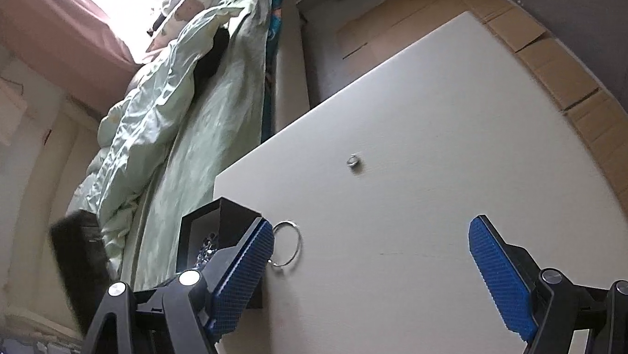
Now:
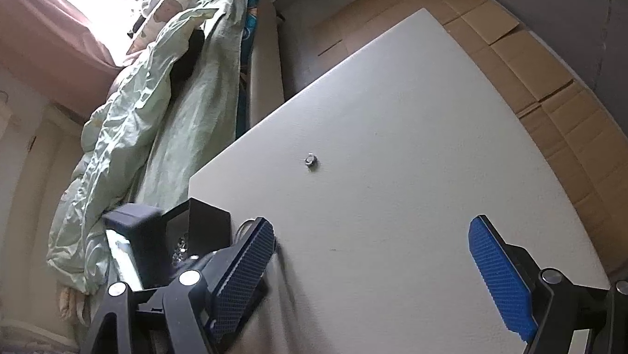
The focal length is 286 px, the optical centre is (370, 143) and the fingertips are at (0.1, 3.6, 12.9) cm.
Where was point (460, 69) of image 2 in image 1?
[509, 72]
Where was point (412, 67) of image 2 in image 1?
[461, 68]
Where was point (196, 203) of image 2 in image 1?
[227, 203]
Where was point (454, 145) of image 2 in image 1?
[507, 148]
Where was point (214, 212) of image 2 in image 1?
[245, 212]
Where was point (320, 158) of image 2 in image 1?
[364, 159]
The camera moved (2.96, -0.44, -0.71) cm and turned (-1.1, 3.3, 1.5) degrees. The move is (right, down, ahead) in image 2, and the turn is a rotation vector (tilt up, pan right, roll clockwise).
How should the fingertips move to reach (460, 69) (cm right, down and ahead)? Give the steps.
Match in image 1: (509, 72)
Lens distortion: too large to triangulate
Depth ≈ 24.1 cm
Right of the camera ≈ 8.1 cm
Down from the camera ≈ -6.6 cm
Offset = (right, down, depth) - fingertips = (8.1, -6.6, 24.1) - (0.1, 3.6, 12.9) = (8.0, -10.2, 11.2) cm
Between the fingers? no
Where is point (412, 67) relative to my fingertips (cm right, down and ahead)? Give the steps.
Match in image 1: (461, 68)
Lens distortion: too large to triangulate
Depth ≈ 27.2 cm
Right of the camera ≈ 4.2 cm
Down from the camera ≈ -7.5 cm
Offset = (right, down, depth) - fingertips = (4.2, -7.5, 27.2) - (0.1, 3.6, 12.9) = (4.1, -11.1, 14.3) cm
Between the fingers? no
